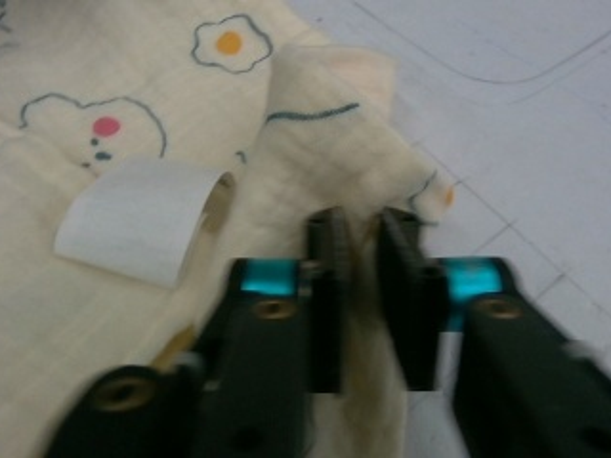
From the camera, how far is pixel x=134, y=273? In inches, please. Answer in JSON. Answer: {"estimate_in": 4.0}
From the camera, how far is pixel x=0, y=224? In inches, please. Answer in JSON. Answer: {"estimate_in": 4.2}
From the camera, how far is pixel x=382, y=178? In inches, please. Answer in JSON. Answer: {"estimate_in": 4.3}
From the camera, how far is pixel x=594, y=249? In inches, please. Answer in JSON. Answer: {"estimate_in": 4.5}
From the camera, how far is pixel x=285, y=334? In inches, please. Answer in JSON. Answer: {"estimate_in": 2.4}
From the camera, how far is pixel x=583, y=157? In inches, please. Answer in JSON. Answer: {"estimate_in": 5.2}
